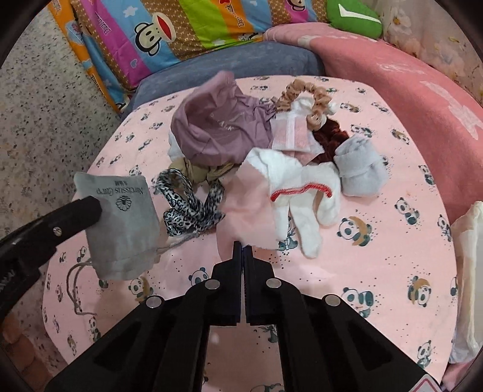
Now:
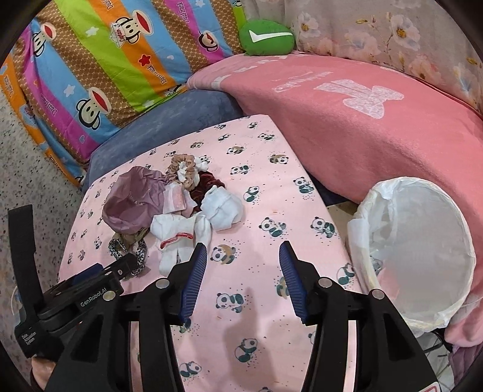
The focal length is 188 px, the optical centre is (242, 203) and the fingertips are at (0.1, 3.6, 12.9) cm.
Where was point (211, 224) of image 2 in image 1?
[343, 185]
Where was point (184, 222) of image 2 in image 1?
[315, 170]
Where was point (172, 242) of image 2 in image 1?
[292, 194]
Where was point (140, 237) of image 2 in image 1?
[216, 176]
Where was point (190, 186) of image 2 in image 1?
[316, 125]
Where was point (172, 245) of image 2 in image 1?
[285, 199]
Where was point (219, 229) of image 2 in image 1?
[353, 194]
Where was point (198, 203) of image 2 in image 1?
[326, 150]
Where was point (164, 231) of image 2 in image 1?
[275, 174]
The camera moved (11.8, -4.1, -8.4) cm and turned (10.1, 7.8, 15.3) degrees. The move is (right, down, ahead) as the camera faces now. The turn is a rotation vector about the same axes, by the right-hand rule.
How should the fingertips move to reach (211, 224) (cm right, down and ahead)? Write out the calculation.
In image 1: (343, 185)
Lens distortion: too large to triangulate
Depth by eye ~ 25.6 cm
Right of the camera ~ -4.3 cm
Down from the camera ~ 3.0 cm
From the fingertips = (right, down, depth) - fingertips = (-4.3, 3.0, 25.6) - (0.1, 3.6, 12.9) = (-4.4, -0.6, 12.7) cm
Would closing now pinch that exact spot? no
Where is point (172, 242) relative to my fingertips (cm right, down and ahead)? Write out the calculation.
In image 1: (292, 194)
Lens distortion: small
With the camera's turn undone = (292, 194) rotated by (-10.1, -7.8, -15.3) degrees = (266, 217)
Shift in x = 266 - 172 = 94 px
Pixels from centre = 266 - 242 = 24 px
Depth = (focal length * move right - pixels from centre * move ahead) / shift = (188 * 11.8 - 24 * (-8.4)) / 94 = (2218.4 - (-201.6)) / 94 = 2420 / 94 = 25.7 cm
Right of the camera ~ -10.3 cm
Down from the camera ~ 5.8 cm
From the fingertips = (right, down, depth) - fingertips = (-10.3, 5.8, 25.7) - (0.1, 3.6, 12.9) = (-10.4, 2.2, 12.8) cm
Would closing now pinch that exact spot? no
